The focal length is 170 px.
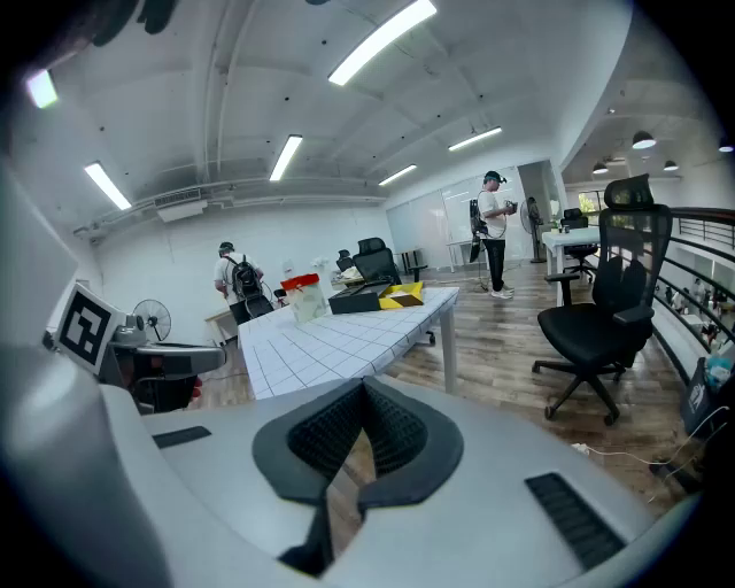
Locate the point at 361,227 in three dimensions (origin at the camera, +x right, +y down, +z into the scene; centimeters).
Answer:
(-16.2, -208.8, 554.6)

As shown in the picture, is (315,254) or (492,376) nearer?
(492,376)

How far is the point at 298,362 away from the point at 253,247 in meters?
4.06

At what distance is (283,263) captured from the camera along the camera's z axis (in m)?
3.96

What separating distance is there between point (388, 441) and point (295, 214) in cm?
498.1

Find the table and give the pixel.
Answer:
(566, 239)

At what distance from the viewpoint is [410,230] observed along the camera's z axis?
214.63 inches

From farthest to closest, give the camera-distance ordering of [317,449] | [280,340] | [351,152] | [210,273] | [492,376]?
[351,152] > [210,273] > [492,376] > [280,340] > [317,449]

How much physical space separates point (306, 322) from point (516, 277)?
11.674ft

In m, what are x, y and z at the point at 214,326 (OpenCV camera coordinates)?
(-3.111, 0.730, 2.864)

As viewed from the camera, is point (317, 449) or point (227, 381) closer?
point (317, 449)

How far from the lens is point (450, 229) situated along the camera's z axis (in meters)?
4.48

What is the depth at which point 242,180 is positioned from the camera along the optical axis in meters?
2.59

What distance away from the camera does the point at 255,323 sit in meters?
1.07

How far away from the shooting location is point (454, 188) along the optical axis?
4.08m

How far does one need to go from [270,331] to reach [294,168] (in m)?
4.56

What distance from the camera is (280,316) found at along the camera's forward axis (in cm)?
107.1

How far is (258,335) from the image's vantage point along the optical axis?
0.78m
